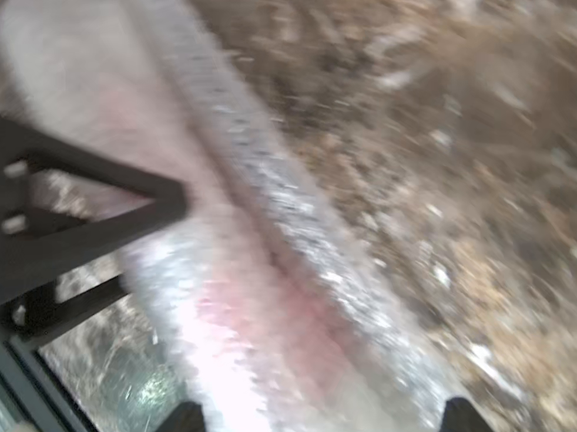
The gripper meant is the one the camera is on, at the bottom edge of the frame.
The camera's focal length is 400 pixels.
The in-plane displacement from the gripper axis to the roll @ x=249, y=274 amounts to 3.5 cm to the left and 2.4 cm down.
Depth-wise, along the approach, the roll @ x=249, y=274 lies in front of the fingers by 8.6 cm.
